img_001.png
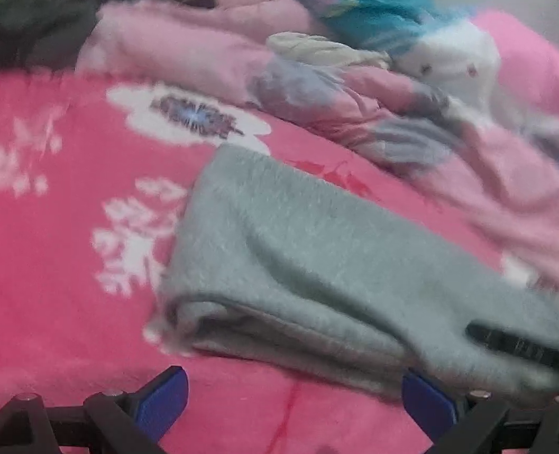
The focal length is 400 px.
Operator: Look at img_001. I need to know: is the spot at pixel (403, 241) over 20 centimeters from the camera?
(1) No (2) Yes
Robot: (2) Yes
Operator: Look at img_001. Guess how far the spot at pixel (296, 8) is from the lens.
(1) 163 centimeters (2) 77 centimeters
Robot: (2) 77 centimeters
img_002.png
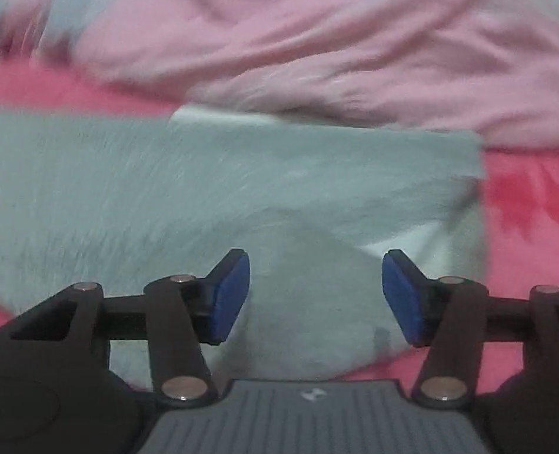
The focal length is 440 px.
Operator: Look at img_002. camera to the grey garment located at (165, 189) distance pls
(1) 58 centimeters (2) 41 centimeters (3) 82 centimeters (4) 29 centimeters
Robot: (4) 29 centimeters
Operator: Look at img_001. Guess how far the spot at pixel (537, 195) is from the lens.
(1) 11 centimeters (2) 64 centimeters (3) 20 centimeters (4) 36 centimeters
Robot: (2) 64 centimeters
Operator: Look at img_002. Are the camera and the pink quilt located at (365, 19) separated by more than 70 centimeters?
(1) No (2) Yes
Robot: (1) No
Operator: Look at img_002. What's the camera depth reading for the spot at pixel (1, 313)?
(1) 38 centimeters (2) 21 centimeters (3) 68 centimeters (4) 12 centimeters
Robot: (2) 21 centimeters
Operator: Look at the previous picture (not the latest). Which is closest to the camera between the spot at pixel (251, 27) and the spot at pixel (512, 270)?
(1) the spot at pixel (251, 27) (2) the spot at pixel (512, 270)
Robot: (2) the spot at pixel (512, 270)
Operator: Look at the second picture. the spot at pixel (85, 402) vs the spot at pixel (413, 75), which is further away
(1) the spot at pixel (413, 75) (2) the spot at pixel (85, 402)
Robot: (1) the spot at pixel (413, 75)
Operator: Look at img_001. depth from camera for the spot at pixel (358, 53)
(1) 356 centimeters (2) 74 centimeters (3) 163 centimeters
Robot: (2) 74 centimeters
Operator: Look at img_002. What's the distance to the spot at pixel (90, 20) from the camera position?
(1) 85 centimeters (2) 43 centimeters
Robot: (2) 43 centimeters
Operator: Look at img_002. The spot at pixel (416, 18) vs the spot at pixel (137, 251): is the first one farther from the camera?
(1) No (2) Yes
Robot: (2) Yes
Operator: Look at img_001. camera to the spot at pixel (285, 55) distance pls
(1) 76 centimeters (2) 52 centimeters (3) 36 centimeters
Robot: (1) 76 centimeters
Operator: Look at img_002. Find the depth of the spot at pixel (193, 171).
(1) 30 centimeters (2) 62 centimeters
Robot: (1) 30 centimeters
